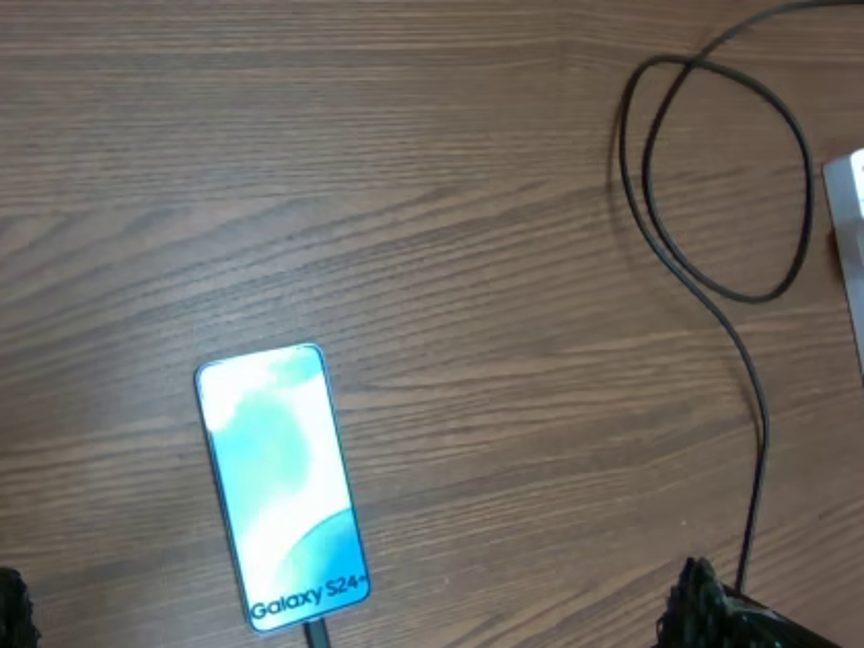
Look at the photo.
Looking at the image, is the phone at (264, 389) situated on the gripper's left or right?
Left.
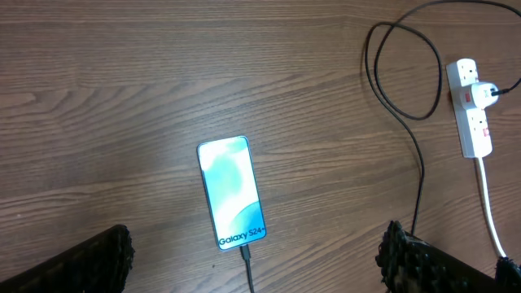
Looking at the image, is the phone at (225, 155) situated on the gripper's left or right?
Left.
